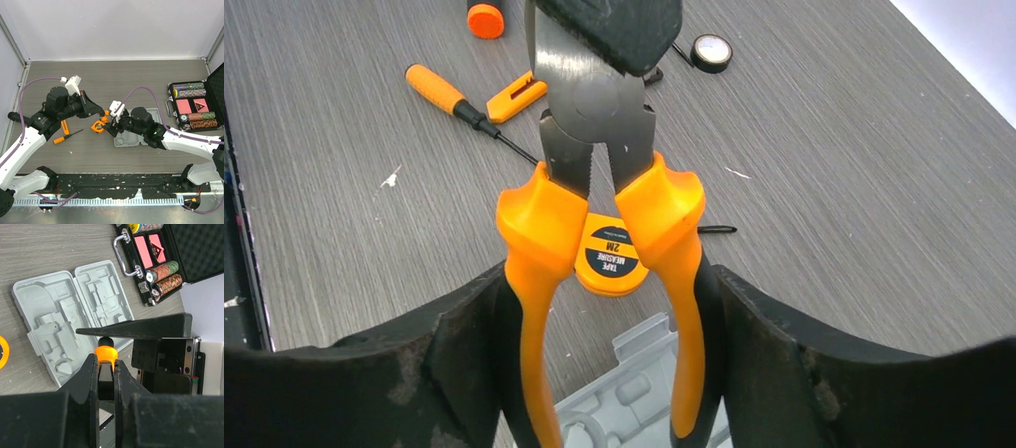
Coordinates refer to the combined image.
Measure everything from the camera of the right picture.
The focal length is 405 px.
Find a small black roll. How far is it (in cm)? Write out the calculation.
Position in the image: (711, 52)
Opposite edges: (693, 44), (728, 62)
Span in pixels = √((728 - 693)² + (62 - 44)²) = 39 px
True span ≈ 3.9 cm
Distance = focal length × true span / span in pixels = 405 × 3.9 / 39 = 40.5 cm
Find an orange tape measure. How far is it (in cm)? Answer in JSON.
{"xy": [610, 265], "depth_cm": 29.5}
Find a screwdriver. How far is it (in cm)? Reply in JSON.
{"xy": [453, 98], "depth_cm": 33.7}
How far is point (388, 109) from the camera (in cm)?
34.6
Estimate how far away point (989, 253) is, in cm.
36.7
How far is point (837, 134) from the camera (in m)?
0.400
